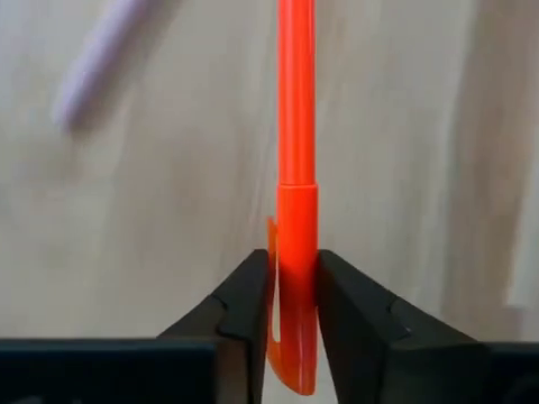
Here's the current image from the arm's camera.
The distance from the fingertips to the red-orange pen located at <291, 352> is 2.4 cm.
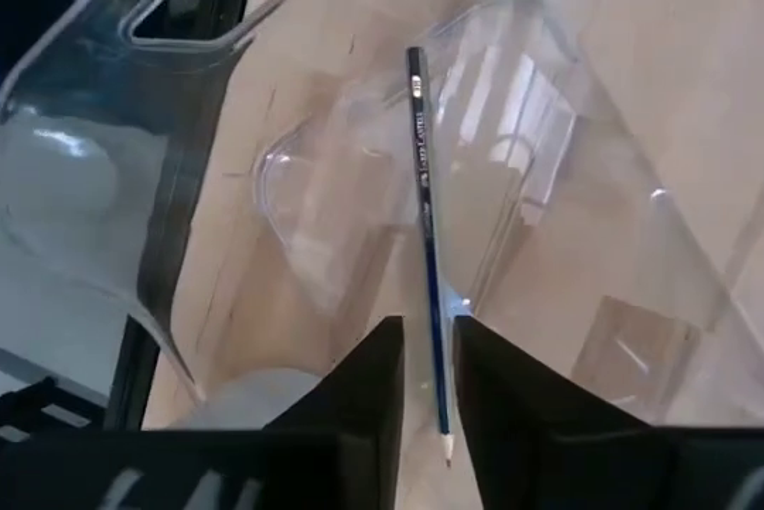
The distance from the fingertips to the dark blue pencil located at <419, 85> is 12.1 cm.
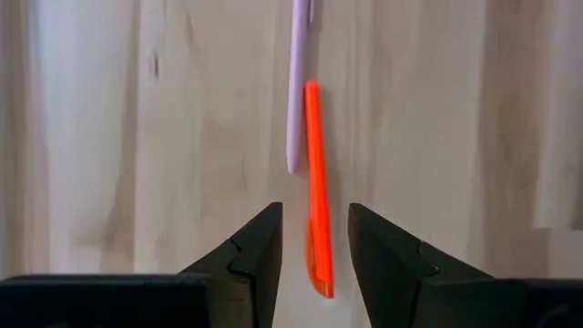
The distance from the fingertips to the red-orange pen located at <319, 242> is 7.4 cm.
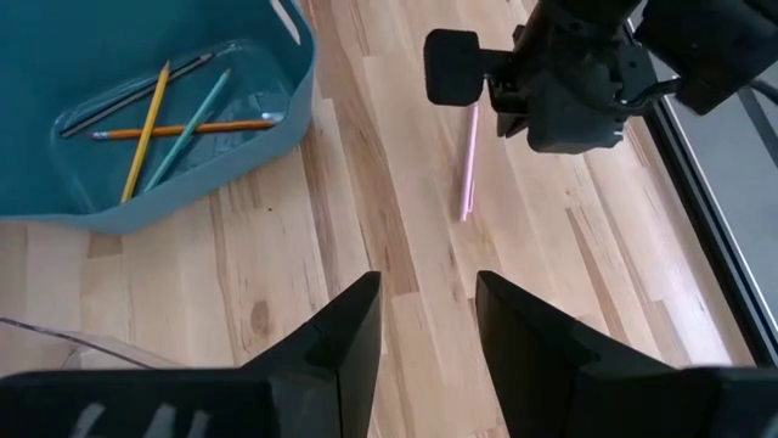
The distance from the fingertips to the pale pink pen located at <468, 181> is 33.5 cm.
